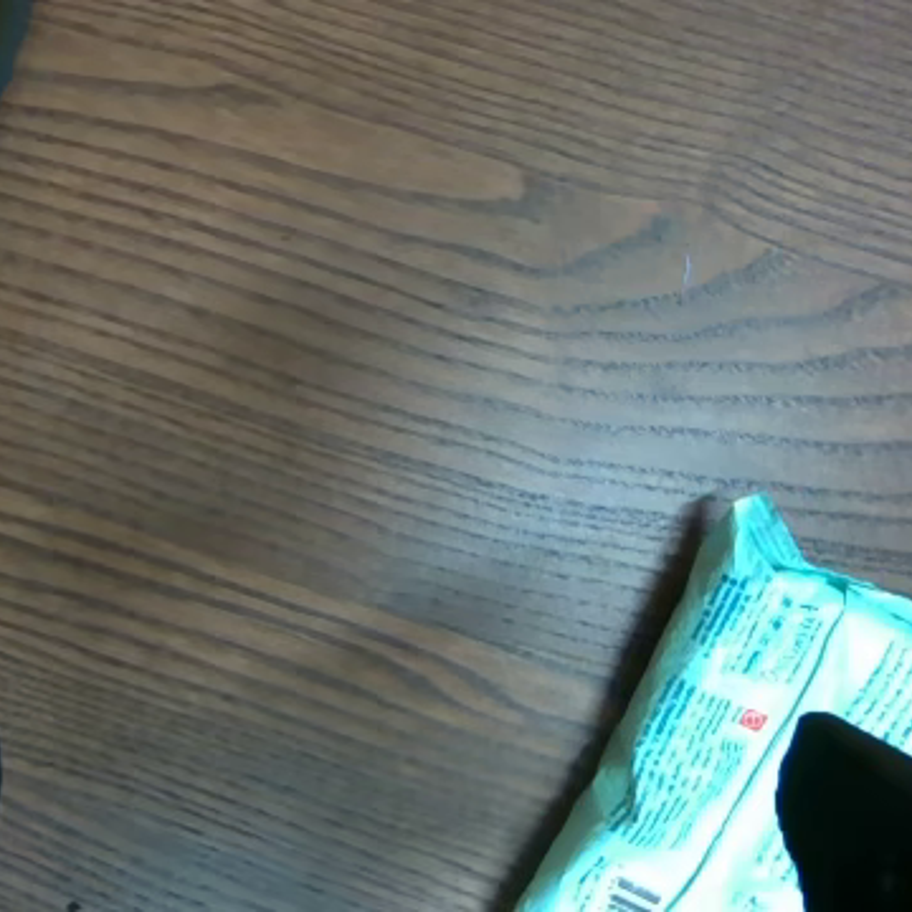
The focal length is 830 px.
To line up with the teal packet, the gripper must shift right.
